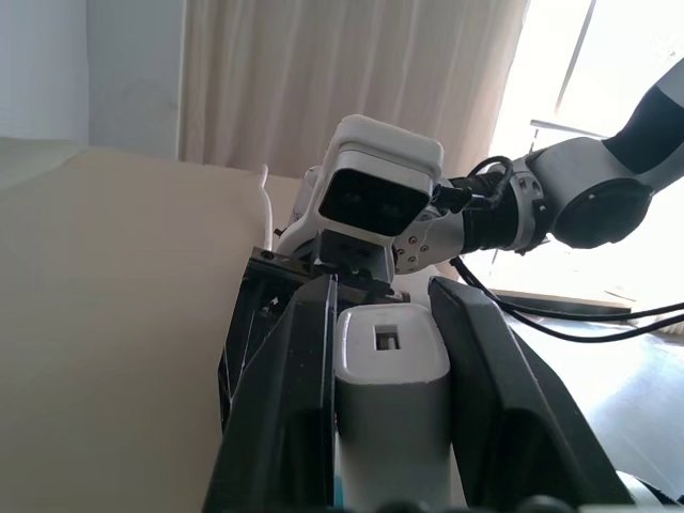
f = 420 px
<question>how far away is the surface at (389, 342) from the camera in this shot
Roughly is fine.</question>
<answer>8 cm.</answer>
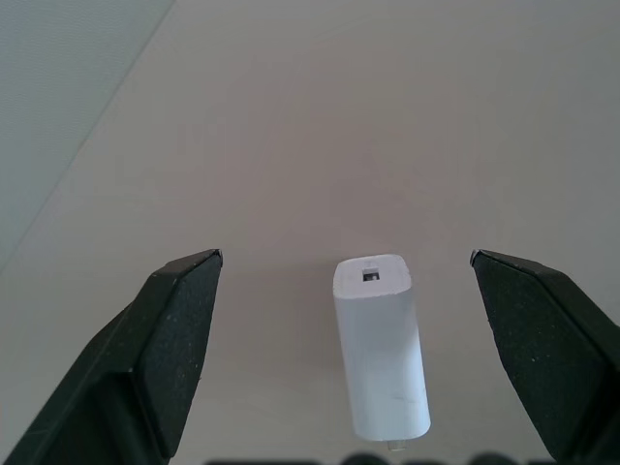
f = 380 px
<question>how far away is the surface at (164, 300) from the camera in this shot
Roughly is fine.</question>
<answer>7 cm.</answer>
